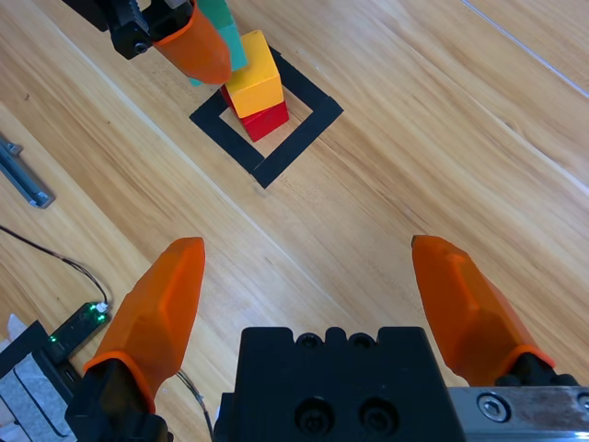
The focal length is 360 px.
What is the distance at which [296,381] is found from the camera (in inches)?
2.76

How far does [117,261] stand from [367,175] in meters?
0.239

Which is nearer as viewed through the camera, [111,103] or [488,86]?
[488,86]

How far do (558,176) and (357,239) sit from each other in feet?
0.596

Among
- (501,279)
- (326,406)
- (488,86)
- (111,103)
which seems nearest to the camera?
(326,406)

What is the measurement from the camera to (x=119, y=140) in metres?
0.342

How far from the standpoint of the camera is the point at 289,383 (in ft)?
0.229

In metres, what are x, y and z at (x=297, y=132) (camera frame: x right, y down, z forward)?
(0.003, -0.088, 0.330)

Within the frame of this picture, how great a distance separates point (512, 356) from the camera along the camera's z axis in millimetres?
88

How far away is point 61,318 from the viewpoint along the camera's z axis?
32.2 centimetres

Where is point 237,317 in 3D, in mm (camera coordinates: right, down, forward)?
(-49, 76, 312)

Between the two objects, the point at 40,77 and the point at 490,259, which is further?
the point at 40,77

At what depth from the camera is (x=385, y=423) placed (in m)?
0.067

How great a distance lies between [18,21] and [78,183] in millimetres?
189

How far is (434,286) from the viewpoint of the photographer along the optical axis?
0.400ft

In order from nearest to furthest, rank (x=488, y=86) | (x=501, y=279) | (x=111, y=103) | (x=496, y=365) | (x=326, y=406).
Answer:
(x=326, y=406) → (x=496, y=365) → (x=501, y=279) → (x=488, y=86) → (x=111, y=103)

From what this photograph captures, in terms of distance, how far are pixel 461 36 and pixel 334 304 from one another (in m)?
0.272

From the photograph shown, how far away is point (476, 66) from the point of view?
1.069 feet

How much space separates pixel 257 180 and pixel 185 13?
0.568 ft

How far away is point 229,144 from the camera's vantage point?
1.095 ft

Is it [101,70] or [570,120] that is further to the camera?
[101,70]

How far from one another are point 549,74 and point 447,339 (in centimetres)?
32.6

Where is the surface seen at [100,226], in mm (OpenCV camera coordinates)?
(-179, -2, 331)
